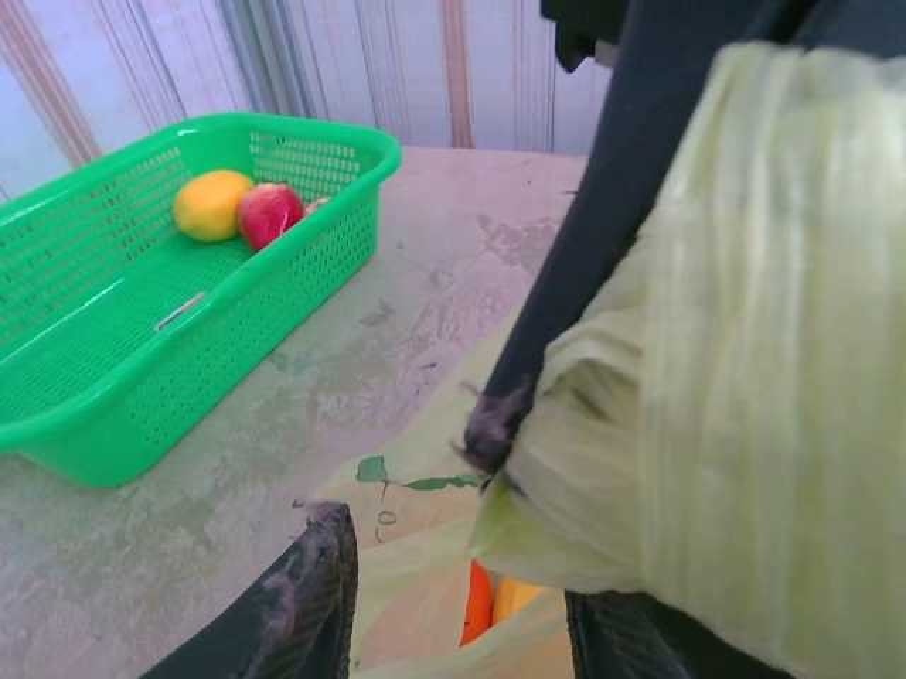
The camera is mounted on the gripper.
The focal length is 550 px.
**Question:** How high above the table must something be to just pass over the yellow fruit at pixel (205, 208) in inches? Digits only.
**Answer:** 2.4

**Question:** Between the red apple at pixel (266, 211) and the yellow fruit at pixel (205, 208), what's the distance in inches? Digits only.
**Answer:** 2.4

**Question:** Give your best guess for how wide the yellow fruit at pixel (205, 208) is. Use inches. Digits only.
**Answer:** 2.3

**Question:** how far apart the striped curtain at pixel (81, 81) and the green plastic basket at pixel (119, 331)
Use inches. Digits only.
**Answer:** 9.8

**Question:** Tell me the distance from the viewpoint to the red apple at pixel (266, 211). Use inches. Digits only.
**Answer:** 19.7

